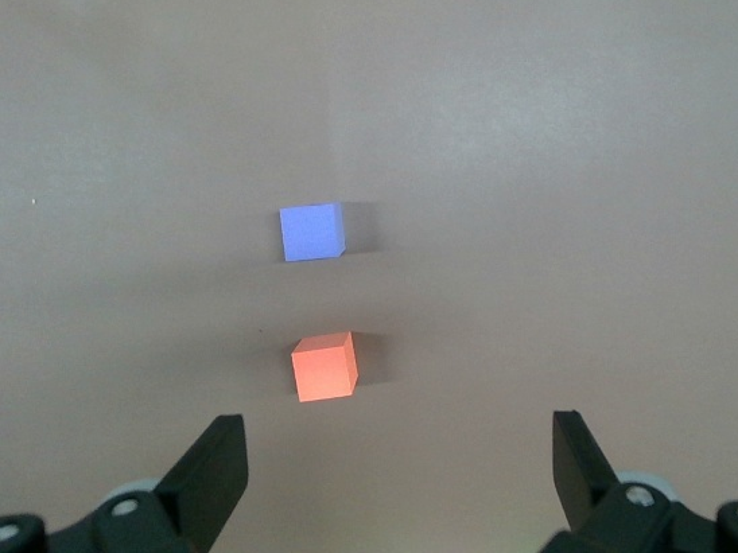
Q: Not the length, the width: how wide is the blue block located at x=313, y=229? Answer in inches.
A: Approximately 2.6 inches.
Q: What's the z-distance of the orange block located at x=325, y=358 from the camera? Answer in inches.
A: It's 23.7 inches away.
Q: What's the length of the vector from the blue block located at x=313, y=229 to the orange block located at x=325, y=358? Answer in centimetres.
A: It comes to 15.1 centimetres.
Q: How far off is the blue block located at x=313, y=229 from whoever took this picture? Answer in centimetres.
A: Roughly 57.6 centimetres from the viewpoint.
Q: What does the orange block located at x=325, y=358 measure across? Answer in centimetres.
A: 7.1 centimetres, roughly.
